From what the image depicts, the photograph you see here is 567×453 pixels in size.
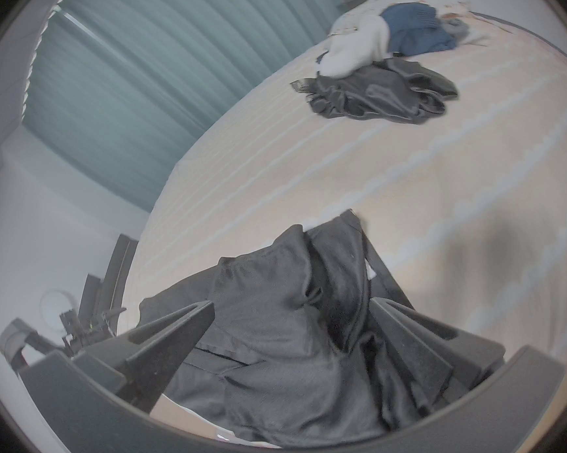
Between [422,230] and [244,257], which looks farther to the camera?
[244,257]

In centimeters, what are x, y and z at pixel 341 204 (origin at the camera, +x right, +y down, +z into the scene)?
(6.2, -2.3, 17.5)

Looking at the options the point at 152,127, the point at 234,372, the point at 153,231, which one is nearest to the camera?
the point at 234,372

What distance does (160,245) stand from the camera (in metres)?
0.520

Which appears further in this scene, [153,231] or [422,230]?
[153,231]

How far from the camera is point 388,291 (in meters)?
0.115

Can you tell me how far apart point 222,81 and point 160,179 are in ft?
4.431

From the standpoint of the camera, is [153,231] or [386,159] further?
[153,231]

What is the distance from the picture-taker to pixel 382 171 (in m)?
0.160

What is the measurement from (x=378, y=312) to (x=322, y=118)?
12.06 inches

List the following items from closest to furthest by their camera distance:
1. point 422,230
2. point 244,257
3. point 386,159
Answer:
point 422,230
point 386,159
point 244,257

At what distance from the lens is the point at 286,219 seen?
0.214 m

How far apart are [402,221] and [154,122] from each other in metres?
1.965

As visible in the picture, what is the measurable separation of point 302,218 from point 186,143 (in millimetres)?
1810

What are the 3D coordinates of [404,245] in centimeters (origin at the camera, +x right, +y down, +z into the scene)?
(9.9, 1.7, 12.1)

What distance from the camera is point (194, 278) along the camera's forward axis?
271 mm

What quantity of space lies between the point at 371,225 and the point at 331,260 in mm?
49

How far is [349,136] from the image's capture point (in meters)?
0.210

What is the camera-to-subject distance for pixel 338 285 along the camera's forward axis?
0.132 metres

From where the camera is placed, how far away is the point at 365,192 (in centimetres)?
16.3

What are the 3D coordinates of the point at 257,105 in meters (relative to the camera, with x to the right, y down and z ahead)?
(-0.109, -0.490, 0.588)

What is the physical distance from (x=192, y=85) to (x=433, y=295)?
1.771 m

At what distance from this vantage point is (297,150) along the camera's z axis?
0.870ft
